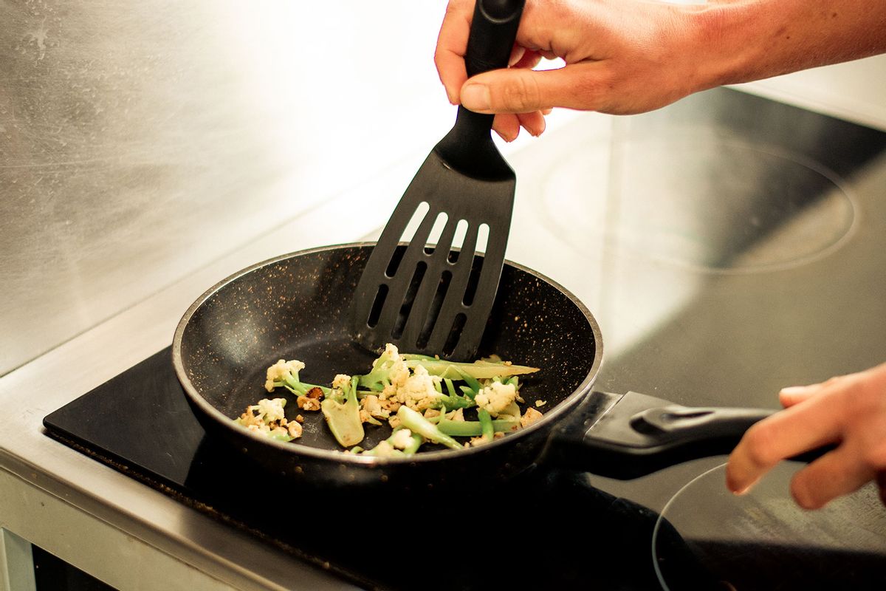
What's the camera's distance to the frying pan seen at <513, 332>? Tell me briefly. That's 90.0 cm.
Whats the length of the pan rim
Tell me briefly. About 21.7 cm, I think.
Give me the width of the sliced vegetable seen at <344, 417>, please. Tell me briefly. Probably around 2.0 cm.
Need the farther of the pan rim and the cauliflower floret seen at <269, 419> from the camera. Tell me briefly. My answer is the cauliflower floret.
